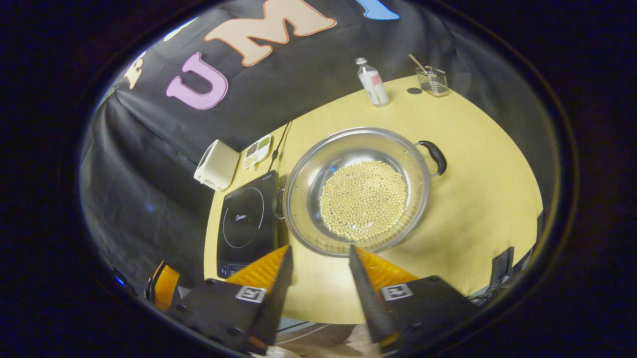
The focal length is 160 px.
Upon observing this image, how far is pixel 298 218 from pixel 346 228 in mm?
101

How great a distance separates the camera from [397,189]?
11.40 inches

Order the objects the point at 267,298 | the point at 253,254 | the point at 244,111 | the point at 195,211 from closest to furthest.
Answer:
1. the point at 267,298
2. the point at 253,254
3. the point at 244,111
4. the point at 195,211

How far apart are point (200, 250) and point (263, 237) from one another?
83.6 centimetres

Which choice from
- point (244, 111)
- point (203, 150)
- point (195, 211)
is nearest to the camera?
point (244, 111)

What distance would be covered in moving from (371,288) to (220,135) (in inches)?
31.91

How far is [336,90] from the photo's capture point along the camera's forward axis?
543mm

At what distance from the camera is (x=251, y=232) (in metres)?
0.37

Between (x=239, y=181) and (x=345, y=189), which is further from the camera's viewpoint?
(x=239, y=181)

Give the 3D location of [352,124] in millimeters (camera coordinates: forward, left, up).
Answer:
(461, -103, 206)

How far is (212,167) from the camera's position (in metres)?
0.58

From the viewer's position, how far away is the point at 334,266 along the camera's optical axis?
0.28 meters

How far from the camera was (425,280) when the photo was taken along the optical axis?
6.3cm

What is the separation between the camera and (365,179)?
341mm

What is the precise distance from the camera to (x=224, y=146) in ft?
2.22

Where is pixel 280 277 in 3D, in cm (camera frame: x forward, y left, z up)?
(8.9, 2.6, -7.3)

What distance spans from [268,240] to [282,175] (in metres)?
0.24

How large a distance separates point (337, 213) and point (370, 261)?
0.23 m

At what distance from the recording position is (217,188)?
636 millimetres

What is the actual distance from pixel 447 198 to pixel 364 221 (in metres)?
0.17

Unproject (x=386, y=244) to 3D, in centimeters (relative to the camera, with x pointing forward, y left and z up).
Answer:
(21.5, -10.3, -10.7)

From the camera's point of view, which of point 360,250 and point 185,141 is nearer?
point 360,250

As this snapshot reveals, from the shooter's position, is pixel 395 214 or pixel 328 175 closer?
pixel 395 214
